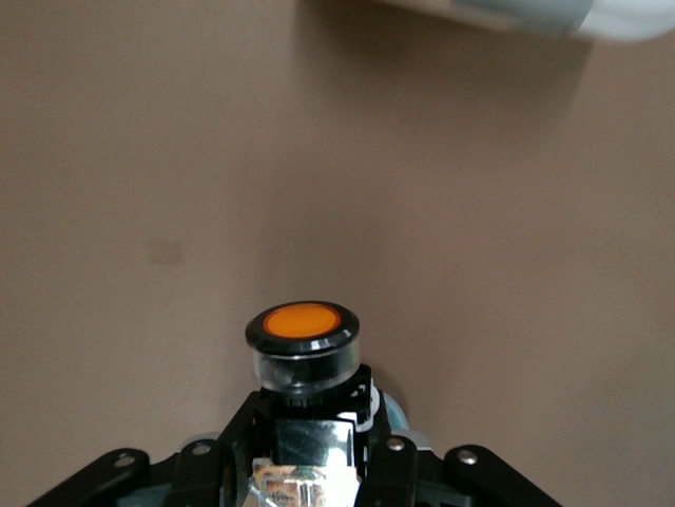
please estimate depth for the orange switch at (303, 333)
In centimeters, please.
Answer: 13.2
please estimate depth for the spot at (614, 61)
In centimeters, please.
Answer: 36.4
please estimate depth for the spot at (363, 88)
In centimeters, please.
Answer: 33.8
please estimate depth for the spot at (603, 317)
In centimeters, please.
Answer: 46.0
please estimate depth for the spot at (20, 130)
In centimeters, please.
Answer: 30.9
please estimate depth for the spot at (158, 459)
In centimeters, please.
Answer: 42.9
